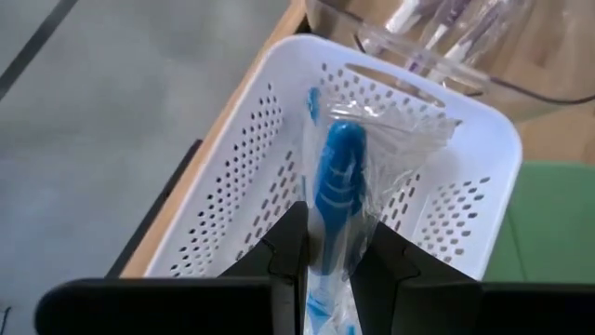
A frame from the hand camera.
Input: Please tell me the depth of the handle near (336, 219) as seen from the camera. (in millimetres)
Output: 79
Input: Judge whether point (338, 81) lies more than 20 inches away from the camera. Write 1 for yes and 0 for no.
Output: 0
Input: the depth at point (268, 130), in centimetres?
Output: 21.5
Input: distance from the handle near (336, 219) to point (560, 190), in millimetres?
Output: 242
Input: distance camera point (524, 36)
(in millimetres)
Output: 259
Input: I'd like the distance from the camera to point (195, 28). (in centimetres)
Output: 128.2
